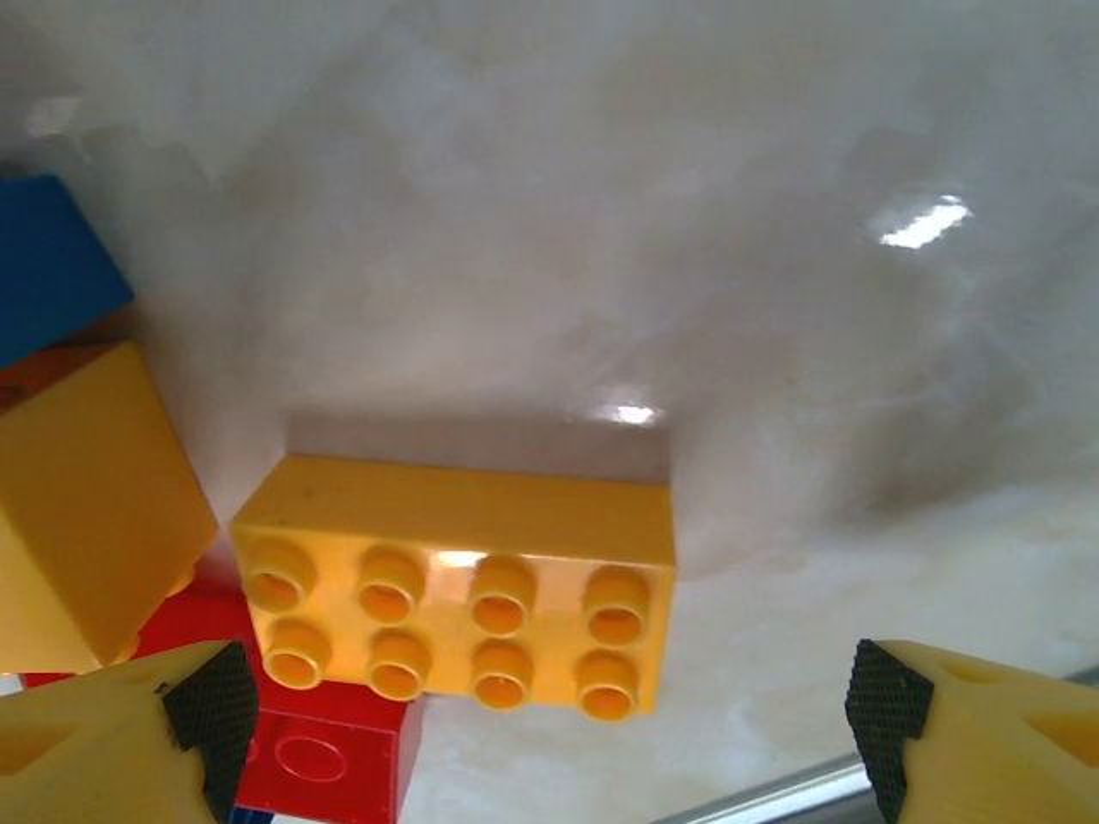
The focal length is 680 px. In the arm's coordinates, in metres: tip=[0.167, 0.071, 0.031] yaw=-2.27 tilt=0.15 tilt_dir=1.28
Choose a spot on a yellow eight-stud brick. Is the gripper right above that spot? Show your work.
Yellow eight-stud brick: at (455, 586)
Going straight down, the gripper lands at: (560, 636)
Offset right in the picture ≈ -0.015 m
Offset up in the picture ≈ 0.008 m
Picture right, in the arm's axes = (cos(yaw), sin(yaw)) = (cos(-2.27), sin(-2.27)) = (-0.644, -0.765)
Picture up, in the arm's axes = (-sin(yaw), cos(yaw)) = (0.765, -0.644)
Move = offset right × picture right + offset up × picture up = -0.015 × (-0.644, -0.765) + 0.008 × (0.765, -0.644) = (0.016, 0.006) m
New position = tip + move = (0.167, 0.071) + (0.016, 0.006) = (0.183, 0.077) m
Distance to move = √(0.016² + 0.006²) = 0.017 m
Lined up (within 0.02 m)? 0.017 < 0.02, so yes
